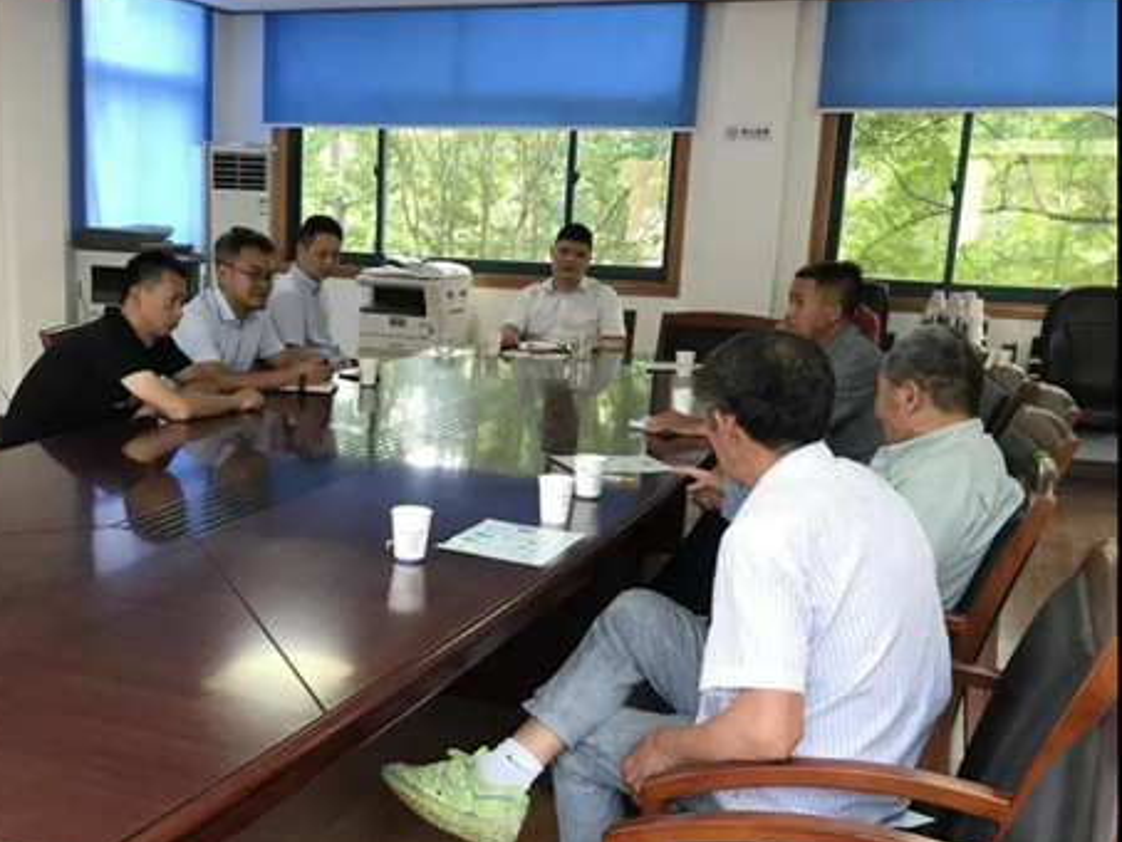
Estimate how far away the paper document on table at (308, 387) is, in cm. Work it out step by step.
Opposite edges: (278, 391), (338, 384)
Physical span: about 18.4 cm
Span in pixels = sqrt((338 - 278)^2 + (391 - 384)^2) = 60 px
Focal length: about 1090 px
Distance from the camera = focal length * physical span / span in pixels = 1090 * 18.4 / 60 = 334.3 cm
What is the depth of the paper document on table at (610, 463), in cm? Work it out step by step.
Opposite edges: (557, 465), (670, 465)
Physical span: about 26.3 cm
Span in pixels = 670 - 557 = 113 px
Distance from the camera = focal length * physical span / span in pixels = 1090 * 26.3 / 113 = 253.7 cm
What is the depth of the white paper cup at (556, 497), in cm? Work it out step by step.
Opposite edges: (556, 472), (554, 527)
Physical span: about 10.4 cm
Span in pixels = sqrt((556 - 554)^2 + (527 - 472)^2) = 55 px
Distance from the camera = focal length * physical span / span in pixels = 1090 * 10.4 / 55 = 206.1 cm
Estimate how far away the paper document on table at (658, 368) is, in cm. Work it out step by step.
Opposite edges: (634, 365), (676, 365)
Physical span: about 16.7 cm
Span in pixels = 676 - 634 = 42 px
Distance from the camera = focal length * physical span / span in pixels = 1090 * 16.7 / 42 = 433.4 cm
